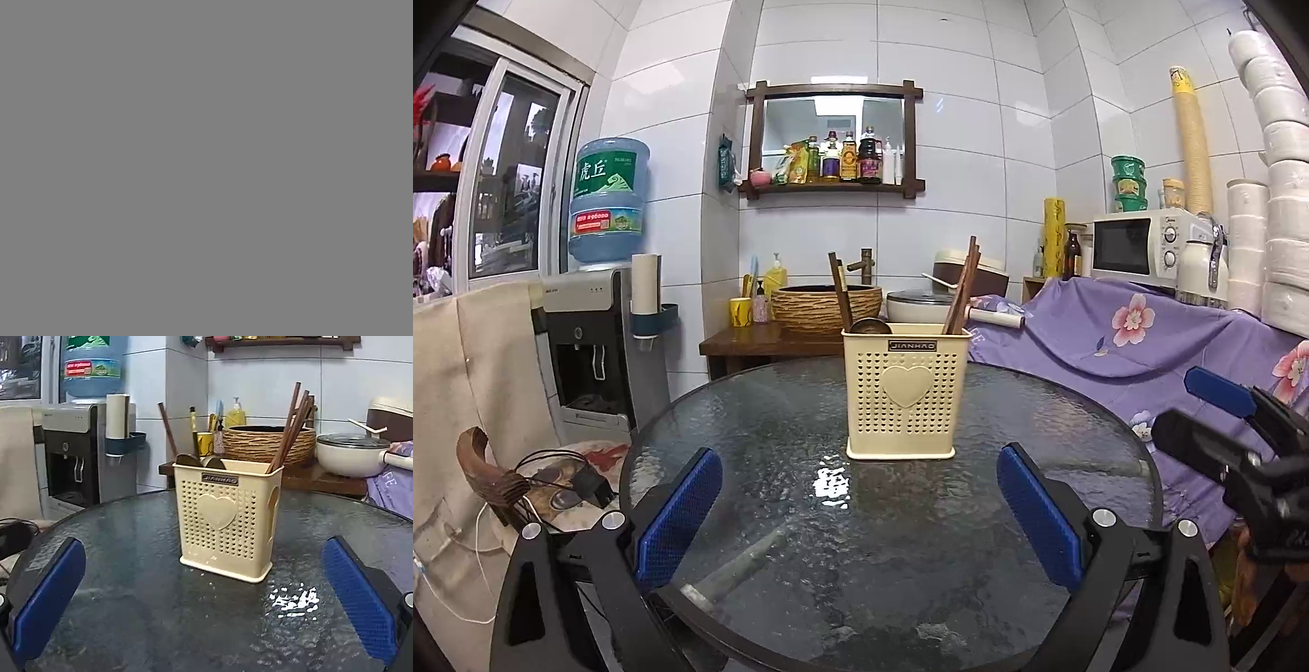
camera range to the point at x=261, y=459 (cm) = 105
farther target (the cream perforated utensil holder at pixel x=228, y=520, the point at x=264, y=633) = cream perforated utensil holder at pixel x=228, y=520
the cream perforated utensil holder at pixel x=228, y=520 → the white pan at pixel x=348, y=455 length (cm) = 68
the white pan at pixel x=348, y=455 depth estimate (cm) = 89
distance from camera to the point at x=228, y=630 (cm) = 31
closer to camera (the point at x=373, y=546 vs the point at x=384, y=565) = point at x=384, y=565
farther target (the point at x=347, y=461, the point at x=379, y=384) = point at x=379, y=384
